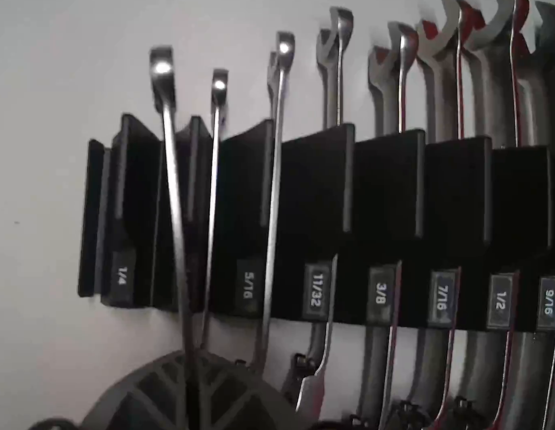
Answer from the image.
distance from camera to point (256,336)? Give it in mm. 127 mm
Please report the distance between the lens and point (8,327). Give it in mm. 121 mm
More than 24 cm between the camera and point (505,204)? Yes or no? no
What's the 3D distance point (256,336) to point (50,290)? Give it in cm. 7.5 cm
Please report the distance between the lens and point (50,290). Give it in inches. 4.9 in
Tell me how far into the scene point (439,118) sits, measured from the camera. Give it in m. 0.142 m
